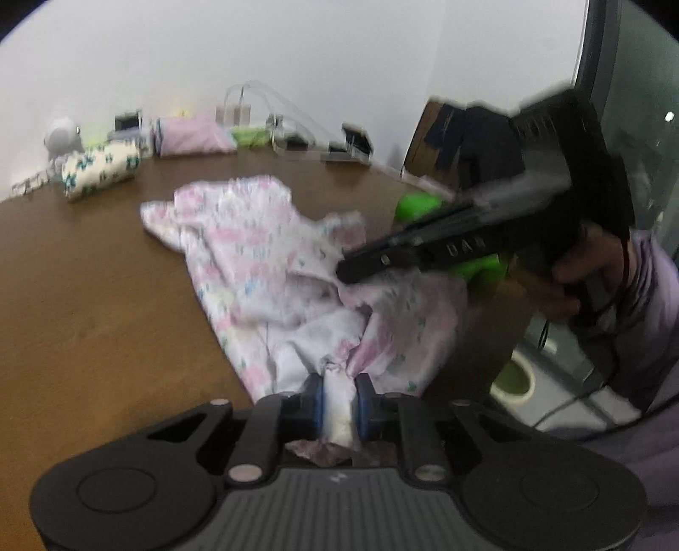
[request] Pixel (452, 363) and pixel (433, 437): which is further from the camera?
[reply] Pixel (452, 363)
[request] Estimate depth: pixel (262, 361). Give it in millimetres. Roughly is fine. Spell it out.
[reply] One hundred seventy-seven millimetres
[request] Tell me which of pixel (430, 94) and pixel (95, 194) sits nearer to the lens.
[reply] Pixel (95, 194)
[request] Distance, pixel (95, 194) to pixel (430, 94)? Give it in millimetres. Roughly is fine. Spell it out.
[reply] One thousand two hundred seventy millimetres
